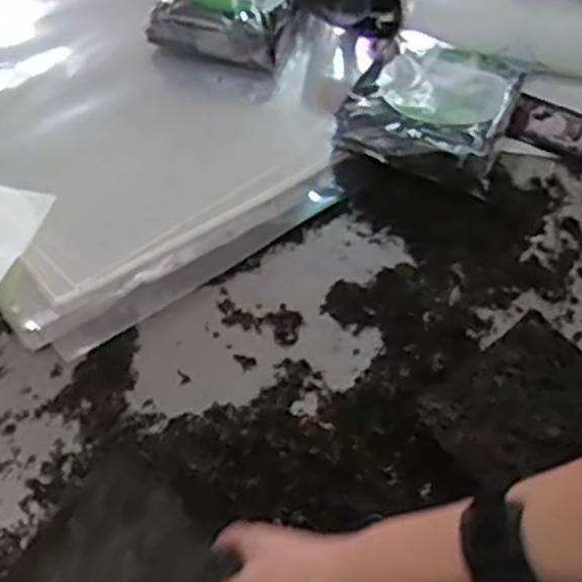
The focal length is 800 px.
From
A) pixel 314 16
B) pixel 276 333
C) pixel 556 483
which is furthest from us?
pixel 314 16

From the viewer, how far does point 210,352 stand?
844mm

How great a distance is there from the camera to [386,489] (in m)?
0.752

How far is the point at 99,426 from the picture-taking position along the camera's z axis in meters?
0.793

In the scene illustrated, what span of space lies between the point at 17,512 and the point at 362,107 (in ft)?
1.910

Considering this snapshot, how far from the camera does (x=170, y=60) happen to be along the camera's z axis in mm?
1118

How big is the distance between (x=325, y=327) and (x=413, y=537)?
0.411m

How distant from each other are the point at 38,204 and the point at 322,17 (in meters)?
0.527

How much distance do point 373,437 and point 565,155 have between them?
1.619ft

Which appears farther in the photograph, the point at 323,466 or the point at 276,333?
the point at 276,333

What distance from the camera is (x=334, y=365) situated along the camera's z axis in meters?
0.838

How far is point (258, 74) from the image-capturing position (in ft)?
3.617

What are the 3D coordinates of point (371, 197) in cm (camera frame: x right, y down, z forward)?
(10.4, -12.1, 103.5)

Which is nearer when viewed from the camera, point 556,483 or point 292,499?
point 556,483

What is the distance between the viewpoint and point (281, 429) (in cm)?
77.9

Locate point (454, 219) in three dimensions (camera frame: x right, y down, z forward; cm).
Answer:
(20.4, -8.9, 100.4)

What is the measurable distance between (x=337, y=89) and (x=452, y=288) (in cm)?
44.8

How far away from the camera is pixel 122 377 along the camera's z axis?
826 millimetres

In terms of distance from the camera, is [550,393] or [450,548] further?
[550,393]

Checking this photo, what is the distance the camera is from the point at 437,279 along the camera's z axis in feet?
2.982

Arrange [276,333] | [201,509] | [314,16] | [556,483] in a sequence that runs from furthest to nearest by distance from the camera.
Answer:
[314,16] → [276,333] → [201,509] → [556,483]

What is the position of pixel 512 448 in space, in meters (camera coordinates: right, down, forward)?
(0.199, 0.142, 0.723)

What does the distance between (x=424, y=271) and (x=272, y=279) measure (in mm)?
173
